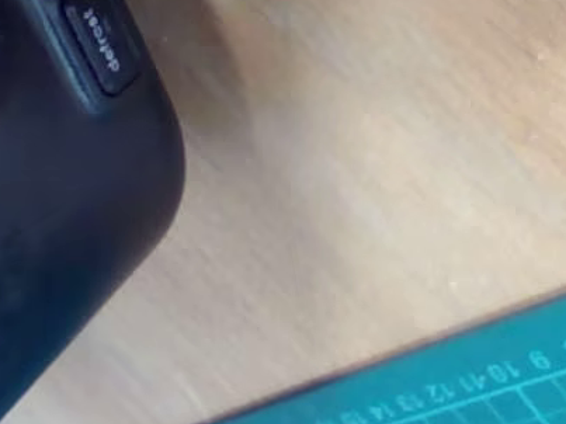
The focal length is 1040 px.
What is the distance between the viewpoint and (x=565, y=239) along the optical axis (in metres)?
0.31

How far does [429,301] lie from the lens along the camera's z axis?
0.35 meters

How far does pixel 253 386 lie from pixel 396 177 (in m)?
0.13

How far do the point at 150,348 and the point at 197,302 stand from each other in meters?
0.04

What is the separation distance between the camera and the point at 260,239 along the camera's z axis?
366 millimetres

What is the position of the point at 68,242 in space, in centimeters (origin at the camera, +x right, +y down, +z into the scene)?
(-5.4, 0.8, 26.6)

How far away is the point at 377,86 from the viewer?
30.9cm

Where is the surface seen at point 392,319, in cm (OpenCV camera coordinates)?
(3.8, 3.7, 35.9)

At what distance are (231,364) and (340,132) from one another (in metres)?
0.13

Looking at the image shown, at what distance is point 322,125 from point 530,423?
12.6 cm

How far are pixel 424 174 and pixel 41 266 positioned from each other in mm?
120

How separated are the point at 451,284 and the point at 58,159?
0.14 m

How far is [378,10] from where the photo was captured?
0.29 metres

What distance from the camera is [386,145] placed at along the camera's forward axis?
31.9cm

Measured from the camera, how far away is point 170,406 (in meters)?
0.44

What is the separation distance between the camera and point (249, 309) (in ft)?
1.28

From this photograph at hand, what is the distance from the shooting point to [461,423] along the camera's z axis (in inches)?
14.56

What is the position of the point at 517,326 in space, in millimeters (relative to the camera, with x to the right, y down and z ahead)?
(75, 37, 333)
